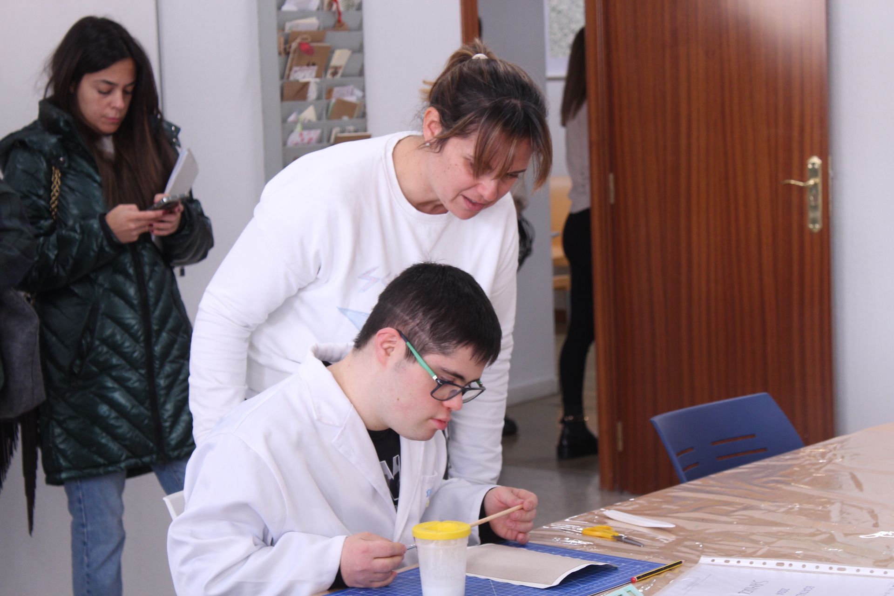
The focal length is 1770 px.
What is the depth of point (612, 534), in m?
3.851
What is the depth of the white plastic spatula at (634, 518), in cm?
401.7
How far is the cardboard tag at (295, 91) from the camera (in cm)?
590.0
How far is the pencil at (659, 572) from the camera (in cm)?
337.7
